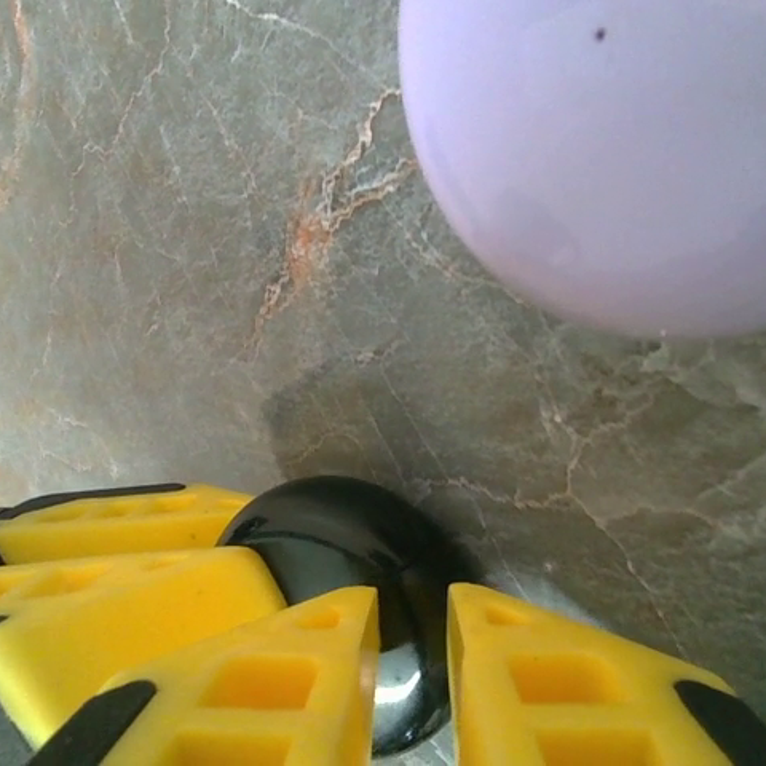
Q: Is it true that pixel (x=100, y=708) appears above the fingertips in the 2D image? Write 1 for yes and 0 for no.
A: 0
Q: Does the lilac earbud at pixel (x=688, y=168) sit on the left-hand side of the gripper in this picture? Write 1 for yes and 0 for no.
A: 0
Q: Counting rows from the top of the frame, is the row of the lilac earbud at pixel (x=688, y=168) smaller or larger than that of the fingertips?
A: smaller
